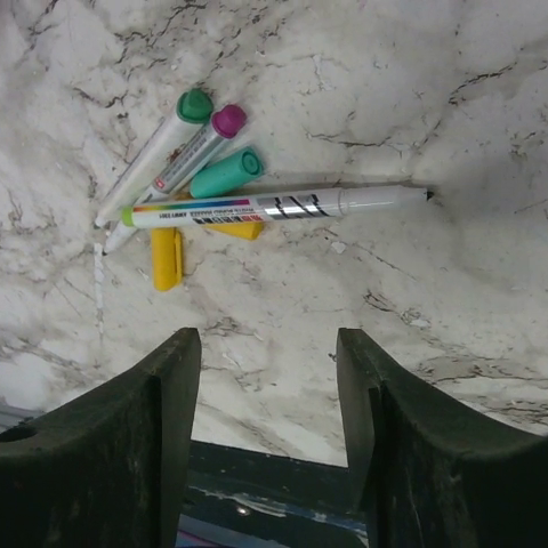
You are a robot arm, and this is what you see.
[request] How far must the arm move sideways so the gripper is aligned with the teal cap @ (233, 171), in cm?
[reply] Left 1.4 cm
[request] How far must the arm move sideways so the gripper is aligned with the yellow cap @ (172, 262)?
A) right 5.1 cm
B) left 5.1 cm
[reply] B
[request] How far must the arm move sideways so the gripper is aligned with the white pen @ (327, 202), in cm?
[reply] Right 1.9 cm
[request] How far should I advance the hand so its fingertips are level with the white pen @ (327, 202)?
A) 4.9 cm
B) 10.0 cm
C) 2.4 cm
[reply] A
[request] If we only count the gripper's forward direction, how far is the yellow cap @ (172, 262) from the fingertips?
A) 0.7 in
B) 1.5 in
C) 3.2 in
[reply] C
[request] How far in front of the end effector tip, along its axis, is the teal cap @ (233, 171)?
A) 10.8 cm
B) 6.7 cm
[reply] B
